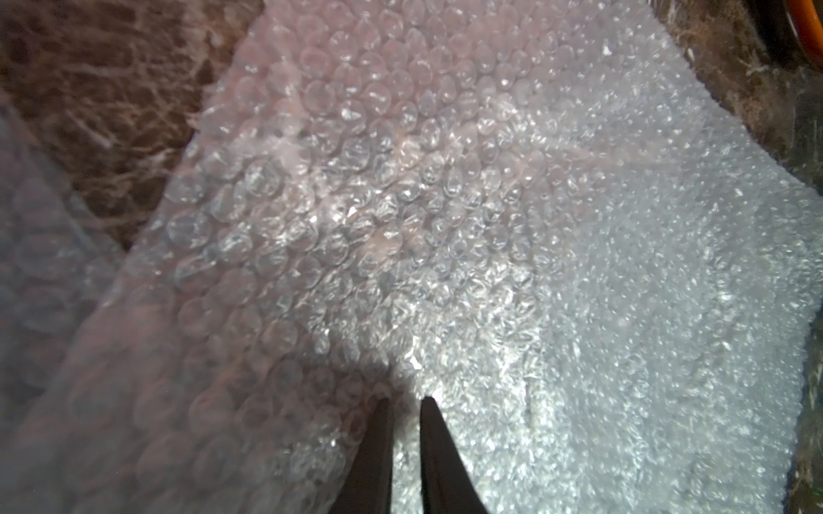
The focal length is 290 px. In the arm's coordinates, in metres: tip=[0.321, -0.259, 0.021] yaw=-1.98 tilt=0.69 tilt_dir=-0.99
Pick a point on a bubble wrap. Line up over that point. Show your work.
Bubble wrap: at (473, 209)
Spot straight below the gripper: (399, 407)
Error right in the picture ≈ 0.031 m
Error up in the picture ≈ 0.067 m
Picture right, in the arm's axes = (cos(yaw), sin(yaw)) = (cos(-1.98), sin(-1.98)) = (-0.398, -0.917)
Picture up, in the arm's axes = (-sin(yaw), cos(yaw)) = (0.917, -0.398)
Move = error right * picture right + error up * picture up = 0.031 * (-0.398, -0.917) + 0.067 * (0.917, -0.398) = (0.049, -0.055) m
Goal = tip + move = (0.321, -0.259) + (0.049, -0.055) = (0.370, -0.314) m
Distance to move = sqrt(0.049^2 + (-0.055)^2) = 0.074 m
Lined up to begin with (within 0.02 m)? 0.074 >= 0.02, so no
